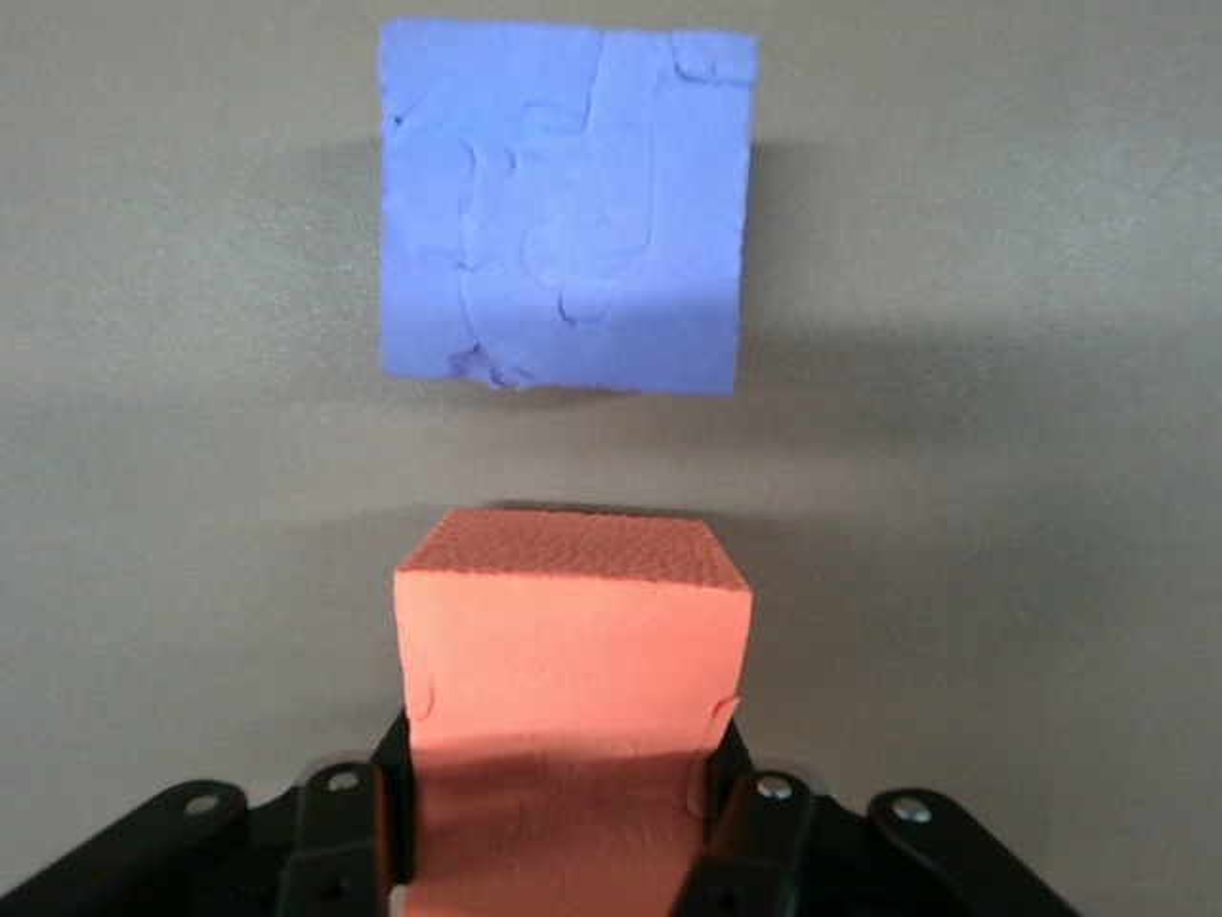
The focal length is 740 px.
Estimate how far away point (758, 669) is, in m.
0.199
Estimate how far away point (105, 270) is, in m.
0.183
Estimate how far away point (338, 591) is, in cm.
19.7
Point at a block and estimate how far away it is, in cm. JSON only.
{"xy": [566, 163], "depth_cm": 12.2}
